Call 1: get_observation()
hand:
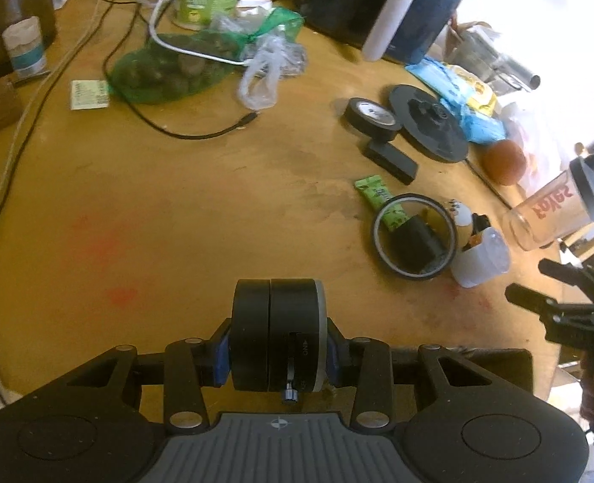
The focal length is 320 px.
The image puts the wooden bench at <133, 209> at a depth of 9.5 inches.
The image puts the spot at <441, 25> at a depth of 13.7 inches.
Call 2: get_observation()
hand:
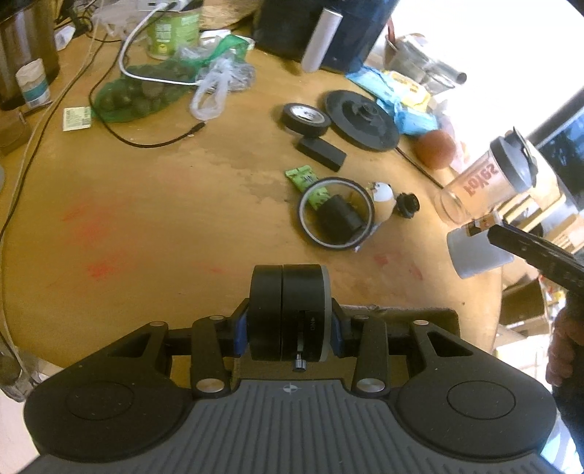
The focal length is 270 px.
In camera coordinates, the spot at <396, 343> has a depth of 3.4 inches.
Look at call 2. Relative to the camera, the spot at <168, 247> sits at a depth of 10.1 inches.
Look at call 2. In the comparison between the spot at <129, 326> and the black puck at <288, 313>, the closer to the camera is the black puck at <288, 313>.
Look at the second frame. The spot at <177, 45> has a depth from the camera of 12.0 inches.
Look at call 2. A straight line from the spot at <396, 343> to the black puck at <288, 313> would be 1.9 inches long.
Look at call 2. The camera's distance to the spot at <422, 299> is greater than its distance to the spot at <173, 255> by 2.2 inches.
